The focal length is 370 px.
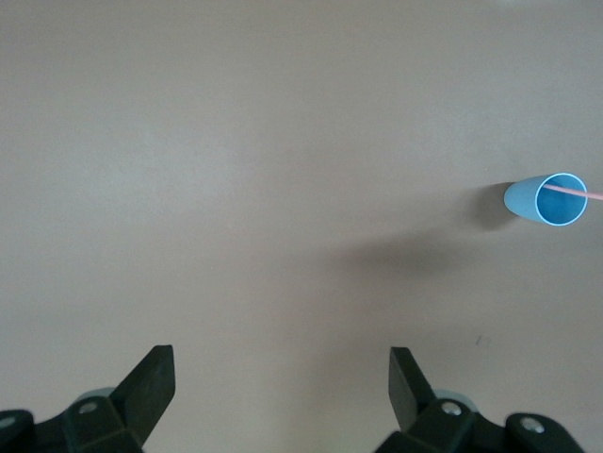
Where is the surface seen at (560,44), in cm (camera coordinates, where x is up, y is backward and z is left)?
(31.0, -60.5, -42.7)

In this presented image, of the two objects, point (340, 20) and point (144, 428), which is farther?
point (340, 20)

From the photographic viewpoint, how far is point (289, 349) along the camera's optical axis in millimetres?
656

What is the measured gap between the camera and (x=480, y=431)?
101 millimetres

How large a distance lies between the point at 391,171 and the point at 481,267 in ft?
0.78

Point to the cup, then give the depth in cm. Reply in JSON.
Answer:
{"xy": [546, 199], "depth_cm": 60.5}

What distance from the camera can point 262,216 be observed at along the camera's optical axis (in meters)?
0.63

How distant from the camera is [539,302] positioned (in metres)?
0.66

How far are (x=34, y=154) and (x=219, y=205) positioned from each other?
0.32 metres

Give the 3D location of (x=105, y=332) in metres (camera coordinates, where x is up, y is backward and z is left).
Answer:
(-0.181, -0.643, 0.352)

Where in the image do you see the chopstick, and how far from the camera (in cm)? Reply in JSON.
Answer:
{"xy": [578, 192], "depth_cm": 52.8}

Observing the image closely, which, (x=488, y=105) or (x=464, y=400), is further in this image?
(x=464, y=400)

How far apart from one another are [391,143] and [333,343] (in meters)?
0.36

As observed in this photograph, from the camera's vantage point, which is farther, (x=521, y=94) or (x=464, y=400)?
(x=464, y=400)

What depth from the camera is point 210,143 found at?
1.997 feet

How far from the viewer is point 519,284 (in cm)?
65.3

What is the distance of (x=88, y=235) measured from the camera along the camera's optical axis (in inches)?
24.47

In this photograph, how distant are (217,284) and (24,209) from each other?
0.35 meters

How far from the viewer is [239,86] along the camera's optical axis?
59.9 centimetres
